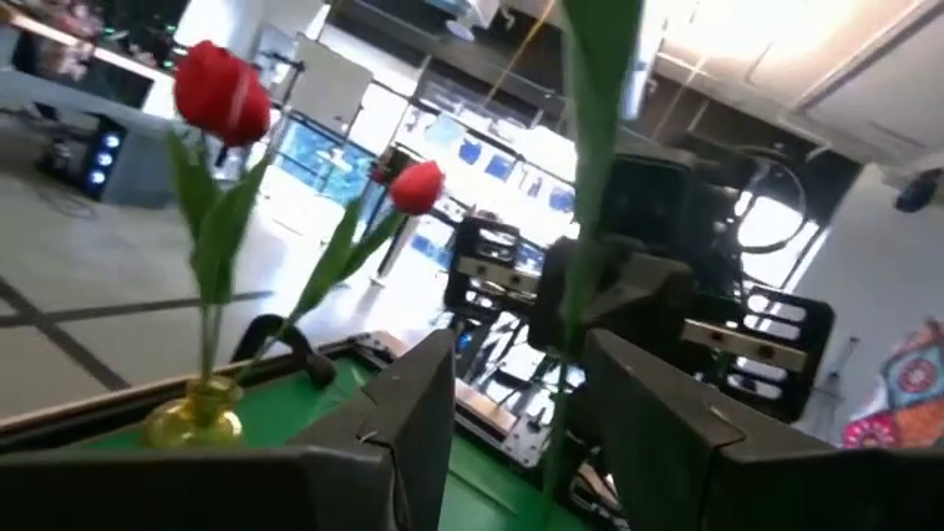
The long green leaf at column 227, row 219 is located 24.0 centimeters from the end effector's fingertips.
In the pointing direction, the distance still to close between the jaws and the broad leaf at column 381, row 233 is 23.5 centimeters.
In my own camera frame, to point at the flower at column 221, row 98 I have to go up.
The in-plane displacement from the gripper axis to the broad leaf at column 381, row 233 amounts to 8.0 centimeters to the left and 3.7 centimeters down.
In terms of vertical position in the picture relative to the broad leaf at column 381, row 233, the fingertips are further down.
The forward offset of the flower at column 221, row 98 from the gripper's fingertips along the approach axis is 17.6 centimeters.
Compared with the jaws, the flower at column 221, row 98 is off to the left.
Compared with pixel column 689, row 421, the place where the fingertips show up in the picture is higher.
